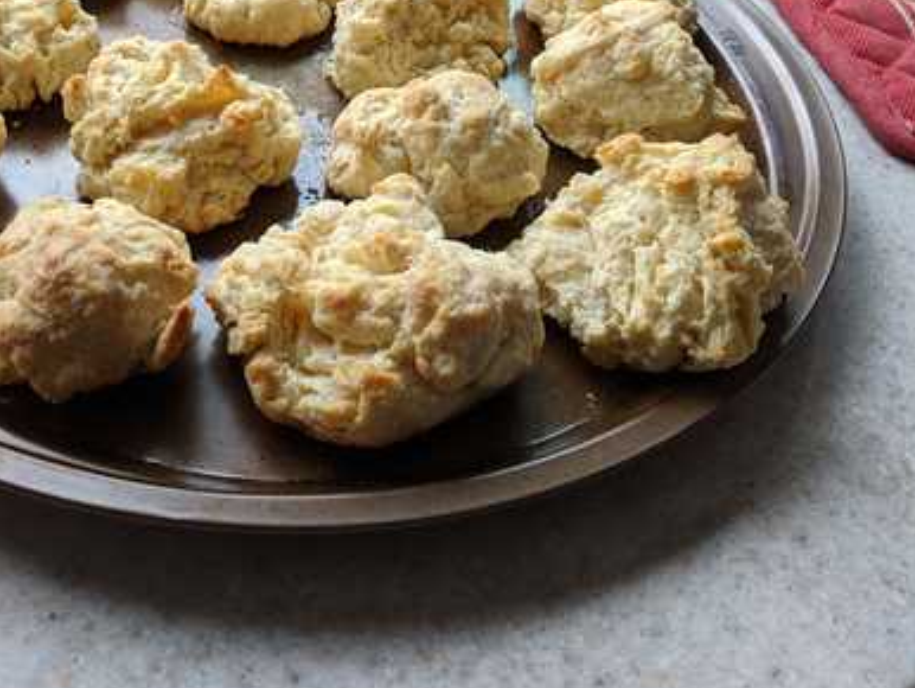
[INFO] distance from camera to the biscuit seen at (373, 319): 50.9 cm
[INFO] the biscuit seen at (373, 319) real width: 9.4 cm
[INFO] distance from camera to the metal baking pan seen at (200, 397): 52.6 cm
